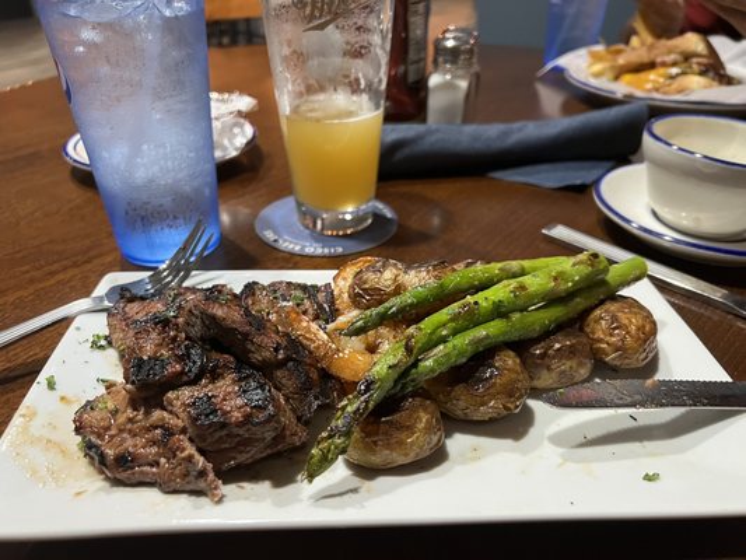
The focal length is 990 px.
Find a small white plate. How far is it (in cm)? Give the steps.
Position in the image: (223, 142)
Edges: (62, 154), (255, 135)
Size in the image = √((255 - 62)² + (154 - 135)²) = 194 px
Physical size ≈ 15.2 cm
Distance from the camera = focal length · physical size / size in the image = 990 · 15.2 / 194 = 77.6 cm
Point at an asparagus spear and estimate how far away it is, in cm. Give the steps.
Position in the image: (440, 333)
Edges: (303, 473), (594, 252)
Size in the image = √((594 - 303)² + (473 - 252)²) = 365 px
Physical size ≈ 18.1 cm
Distance from the camera = focal length · physical size / size in the image = 990 · 18.1 / 365 = 49.1 cm
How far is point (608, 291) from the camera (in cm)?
52.9
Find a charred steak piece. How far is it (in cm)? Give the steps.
Position in the image: (188, 335)
Edges: (111, 336), (301, 345)
Size in the image = √((301 - 111)² + (345 - 336)²) = 190 px
Physical size ≈ 9.2 cm
Distance from the camera = focal length · physical size / size in the image = 990 · 9.2 / 190 = 47.9 cm
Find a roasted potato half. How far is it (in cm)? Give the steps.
Position in the image: (482, 387)
Edges: (434, 398), (528, 375)
Size in the image = √((528 - 434)² + (398 - 375)²) = 97 px
Physical size ≈ 4.7 cm
Distance from the camera = focal length · physical size / size in the image = 990 · 4.7 / 97 = 48.0 cm
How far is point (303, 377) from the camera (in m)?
0.476
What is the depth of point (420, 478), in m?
0.455
